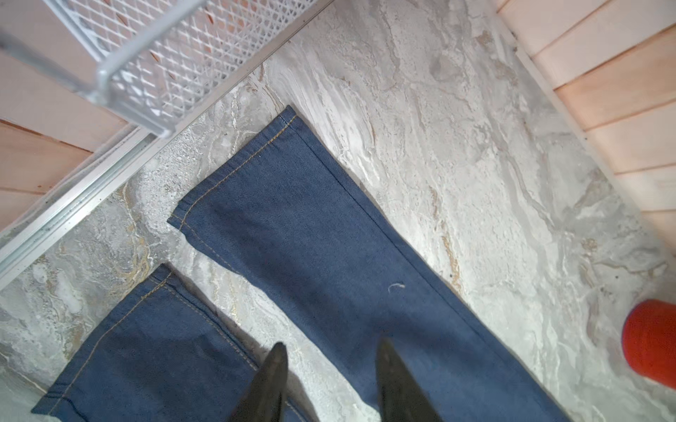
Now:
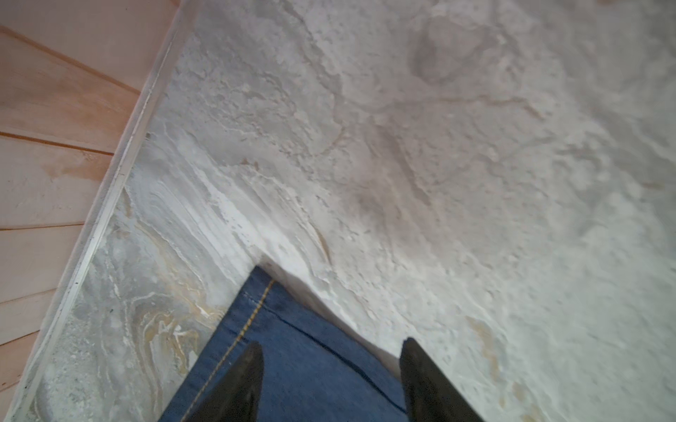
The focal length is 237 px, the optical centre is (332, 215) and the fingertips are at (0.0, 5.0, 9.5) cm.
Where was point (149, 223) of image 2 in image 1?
[273, 90]
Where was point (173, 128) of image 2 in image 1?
[306, 45]
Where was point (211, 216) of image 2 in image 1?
[315, 100]
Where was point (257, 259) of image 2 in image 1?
[336, 131]
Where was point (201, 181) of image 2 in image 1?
[315, 79]
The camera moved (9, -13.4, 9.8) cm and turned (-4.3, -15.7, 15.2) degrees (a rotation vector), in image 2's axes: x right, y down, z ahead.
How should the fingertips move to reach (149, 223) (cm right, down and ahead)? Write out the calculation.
Same point in image 1: (273, 90)
Lens distortion: small
With the camera's turn undone = (273, 90) rotated by (4.3, 15.7, -15.2) degrees = (305, 85)
Parallax in x = 305 - 149 = 156 px
Pixels from centre = 305 - 332 = -27 px
Depth = (focal length * move right - pixels from centre * move ahead) / parallax = (237 * 9 - (-27) * 9.8) / 156 = (2133 - (-264.6)) / 156 = 2397.6 / 156 = 15.4 cm
Right of the camera = (x - centre x) * depth / focal length = (149 - 332) * 15.4 / 237 = -11.9 cm
Down from the camera = (y - centre y) * depth / focal length = (223 - 215) * 15.4 / 237 = 0.5 cm
From the fingertips = (right, down, depth) - fingertips = (-11.9, 0.5, 15.4) - (0.0, 5.0, 9.5) = (-11.9, -4.5, 5.9) cm
Between the fingers? no
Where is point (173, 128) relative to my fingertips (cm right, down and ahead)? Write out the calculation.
Same point in image 1: (306, 45)
Lens distortion: small
With the camera's turn undone = (306, 45) rotated by (4.3, 15.7, -15.2) degrees = (323, 25)
Parallax in x = 323 - 173 = 150 px
Pixels from centre = 323 - 332 = -9 px
Depth = (focal length * move right - pixels from centre * move ahead) / parallax = (237 * 9 - (-9) * 9.8) / 150 = (2133 - (-88.2)) / 150 = 2221.2 / 150 = 14.8 cm
Right of the camera: about -9.9 cm
Down from the camera: about -5.1 cm
From the fingertips = (right, down, depth) - fingertips = (-9.9, -5.1, 14.8) - (0.0, 5.0, 9.5) = (-9.9, -10.1, 5.3) cm
Between the fingers? no
